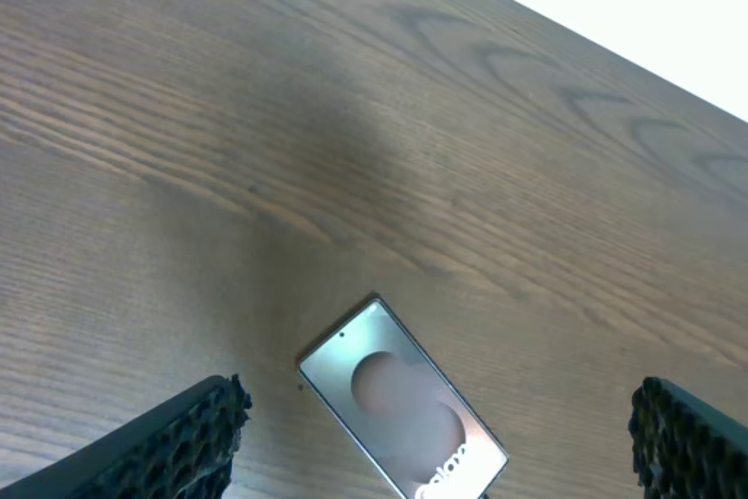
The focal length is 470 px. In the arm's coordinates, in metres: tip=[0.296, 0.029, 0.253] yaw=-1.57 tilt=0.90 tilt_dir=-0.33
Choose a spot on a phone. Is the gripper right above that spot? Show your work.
Phone: at (399, 406)
Spot straight below the gripper: (290, 418)
Gap right in the picture ≈ 0.077 m
Gap up in the picture ≈ 0.010 m
Picture right, in the arm's axes = (cos(yaw), sin(yaw)) = (cos(-1.57), sin(-1.57)) = (0.001, -1.000)
Picture up, in the arm's axes = (-sin(yaw), cos(yaw)) = (1.000, 0.001)
Move = gap right * picture right + gap up * picture up = 0.077 * (0.001, -1.000) + 0.010 * (1.000, 0.001) = (0.010, -0.077) m
New position = tip + move = (0.296, 0.029) + (0.010, -0.077) = (0.306, -0.048) m
Distance to move = sqrt(0.010^2 + (-0.077)^2) = 0.078 m
Lined up (within 0.02 m)? 0.078 >= 0.02, so no
